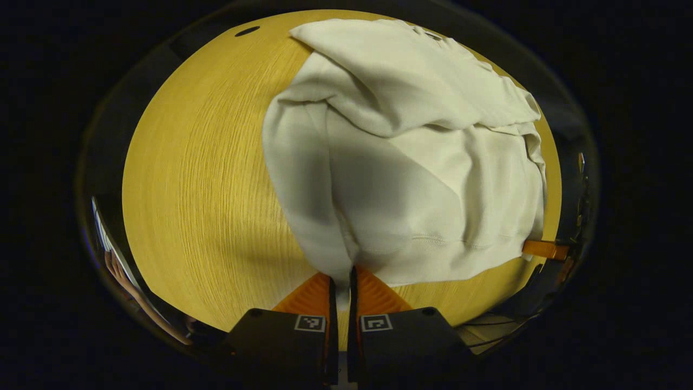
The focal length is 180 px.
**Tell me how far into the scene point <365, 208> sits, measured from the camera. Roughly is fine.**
14 centimeters

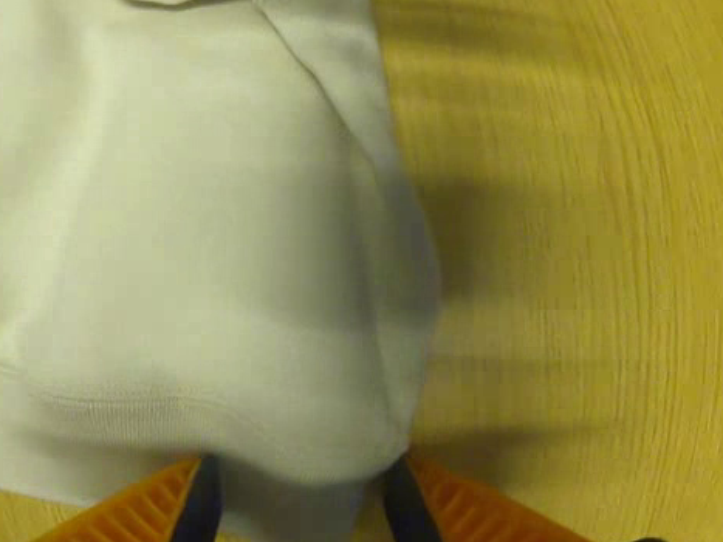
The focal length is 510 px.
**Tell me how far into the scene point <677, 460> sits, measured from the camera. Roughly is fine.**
15 centimeters

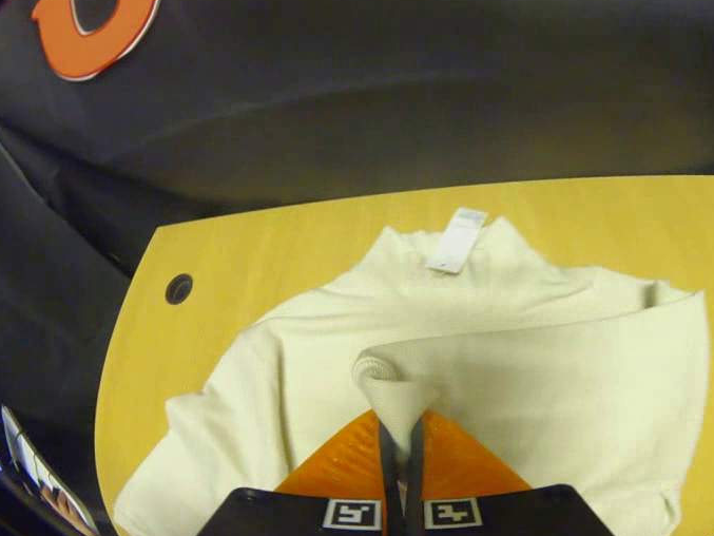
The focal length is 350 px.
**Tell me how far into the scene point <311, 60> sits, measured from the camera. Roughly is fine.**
29 centimeters

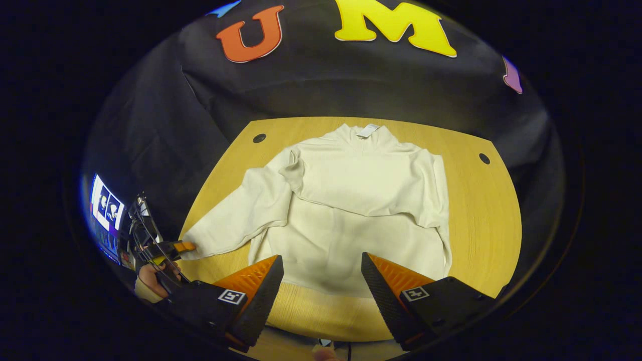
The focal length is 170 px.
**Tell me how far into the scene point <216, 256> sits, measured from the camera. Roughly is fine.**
31 centimeters

